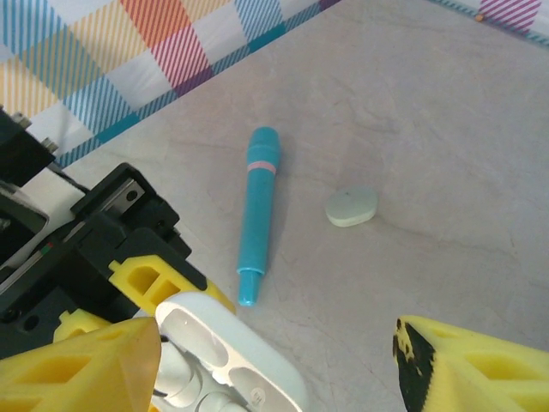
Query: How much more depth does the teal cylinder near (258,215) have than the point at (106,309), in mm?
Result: 235 mm
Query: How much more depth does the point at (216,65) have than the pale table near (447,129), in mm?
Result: 239 mm
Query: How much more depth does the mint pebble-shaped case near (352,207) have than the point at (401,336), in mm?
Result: 291 mm
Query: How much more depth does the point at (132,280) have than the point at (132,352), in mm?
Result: 57 mm
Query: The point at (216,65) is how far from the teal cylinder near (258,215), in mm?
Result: 408 mm
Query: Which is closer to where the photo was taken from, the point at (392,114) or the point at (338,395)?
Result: the point at (338,395)
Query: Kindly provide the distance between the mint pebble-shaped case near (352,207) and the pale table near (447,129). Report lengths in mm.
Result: 177 mm
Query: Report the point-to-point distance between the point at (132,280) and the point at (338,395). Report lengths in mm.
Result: 257 mm
